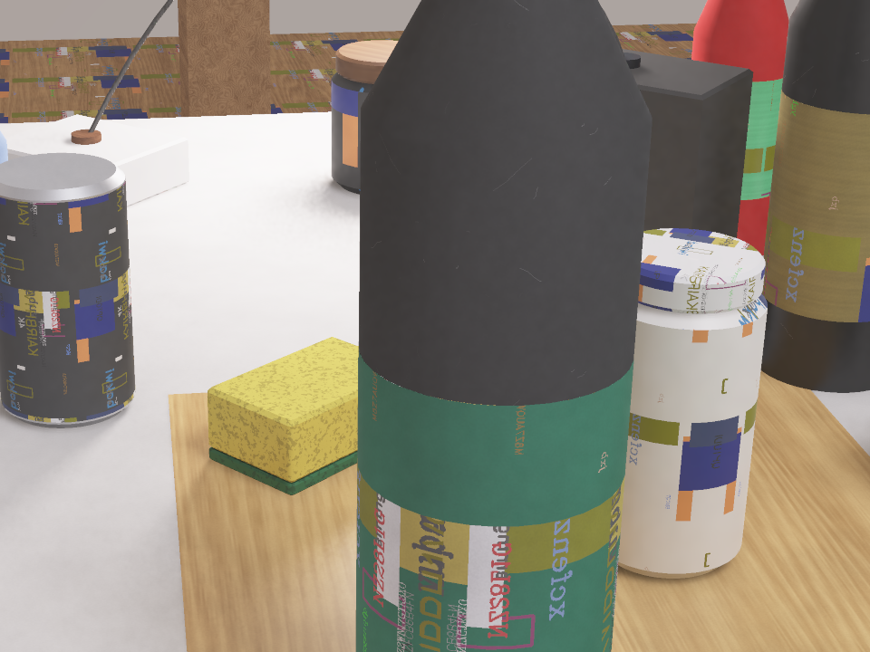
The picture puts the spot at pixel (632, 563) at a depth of 27.9 in.
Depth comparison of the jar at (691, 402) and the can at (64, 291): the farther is the can.
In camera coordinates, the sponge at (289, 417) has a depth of 30.0 in.
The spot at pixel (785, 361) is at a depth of 35.3 in.
